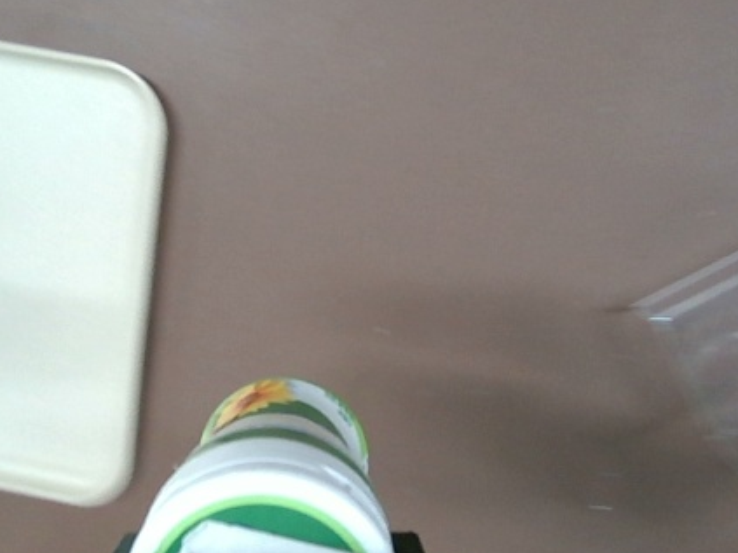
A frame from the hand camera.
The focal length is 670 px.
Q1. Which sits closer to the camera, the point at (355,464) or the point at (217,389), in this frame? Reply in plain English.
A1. In this photo, of the point at (355,464) and the point at (217,389), the one closer to the camera is the point at (355,464).

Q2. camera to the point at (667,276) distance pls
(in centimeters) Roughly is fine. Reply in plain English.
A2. The z-distance from the camera to the point at (667,276) is 39 cm.

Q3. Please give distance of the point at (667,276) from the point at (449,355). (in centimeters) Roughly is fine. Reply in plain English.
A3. Between the point at (667,276) and the point at (449,355), the distance is 13 cm.

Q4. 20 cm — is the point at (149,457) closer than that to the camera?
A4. no

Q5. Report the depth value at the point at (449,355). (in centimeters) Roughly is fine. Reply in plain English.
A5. Seen from the camera, the point at (449,355) lies at a depth of 40 cm.

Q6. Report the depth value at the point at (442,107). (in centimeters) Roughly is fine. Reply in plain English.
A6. The point at (442,107) sits 37 cm from the camera.

